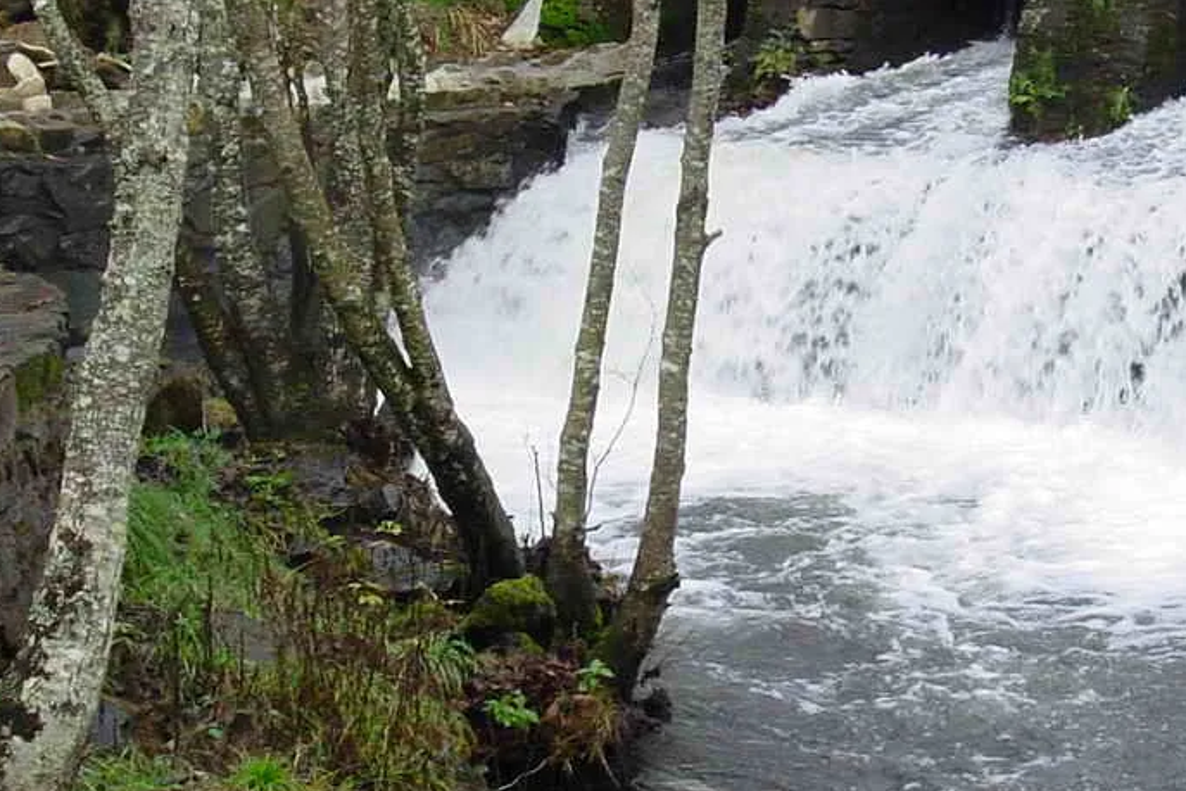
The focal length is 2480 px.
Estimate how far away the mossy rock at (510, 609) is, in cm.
839.1
